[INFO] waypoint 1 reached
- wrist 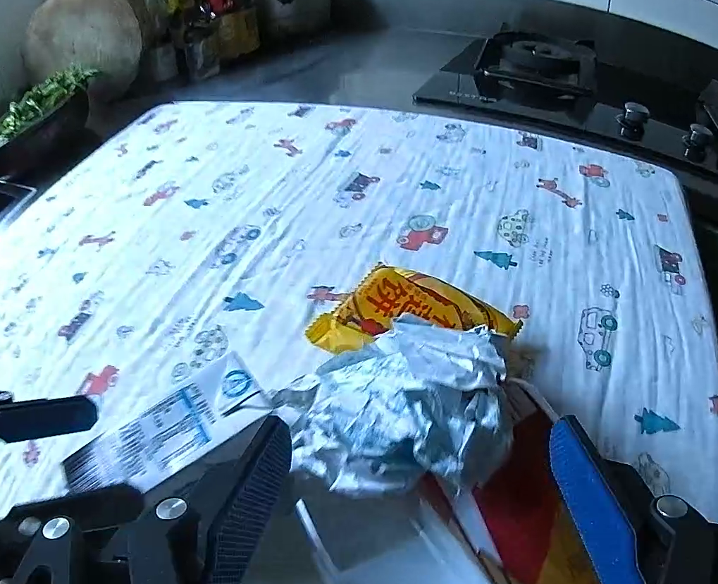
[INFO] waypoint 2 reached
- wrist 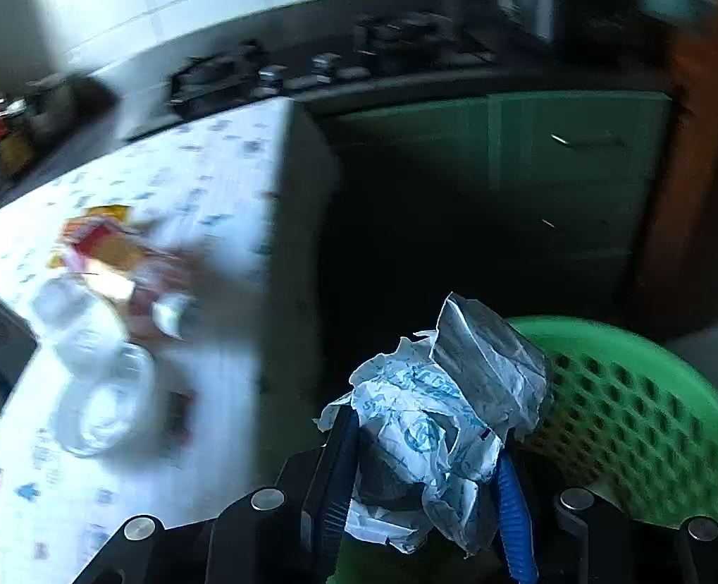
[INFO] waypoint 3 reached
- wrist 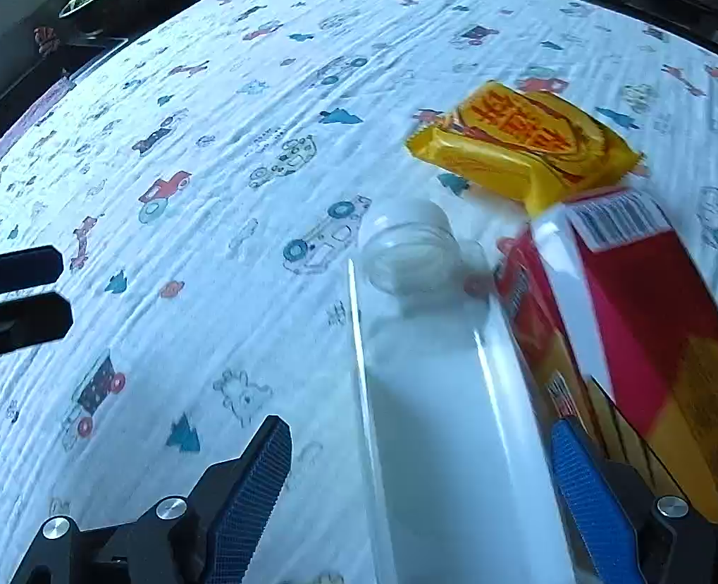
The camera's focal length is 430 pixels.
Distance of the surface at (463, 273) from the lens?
186 mm

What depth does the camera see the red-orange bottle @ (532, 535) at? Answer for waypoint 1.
125 mm

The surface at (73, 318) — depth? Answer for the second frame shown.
348 mm

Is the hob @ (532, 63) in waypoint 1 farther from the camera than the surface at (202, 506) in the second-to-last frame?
yes

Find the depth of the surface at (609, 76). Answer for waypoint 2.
639 mm

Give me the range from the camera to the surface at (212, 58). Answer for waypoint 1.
761 mm

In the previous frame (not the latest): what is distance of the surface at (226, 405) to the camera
258 mm

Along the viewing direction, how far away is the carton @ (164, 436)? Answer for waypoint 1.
166 mm

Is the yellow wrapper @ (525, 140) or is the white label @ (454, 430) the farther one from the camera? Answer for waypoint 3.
the yellow wrapper

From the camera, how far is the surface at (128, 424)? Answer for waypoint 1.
170 mm

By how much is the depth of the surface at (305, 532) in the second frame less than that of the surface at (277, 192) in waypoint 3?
173 mm

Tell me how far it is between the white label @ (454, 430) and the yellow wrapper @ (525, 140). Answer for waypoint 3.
138 mm

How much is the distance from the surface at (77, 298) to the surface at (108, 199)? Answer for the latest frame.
85 mm

